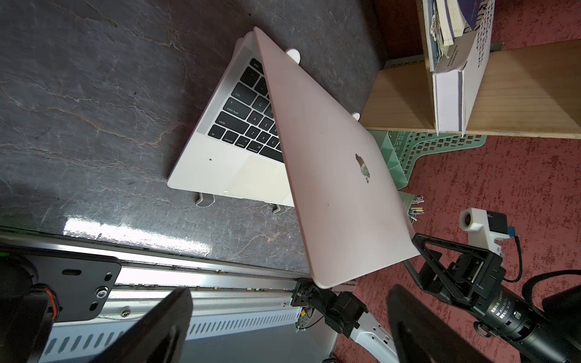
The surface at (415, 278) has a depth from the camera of 0.35 meters.
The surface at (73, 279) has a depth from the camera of 0.22 meters.
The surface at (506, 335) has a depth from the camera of 0.25 meters.
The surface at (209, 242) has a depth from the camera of 0.35 meters.
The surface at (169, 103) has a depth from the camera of 0.27 meters.
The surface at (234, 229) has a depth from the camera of 0.38 meters.
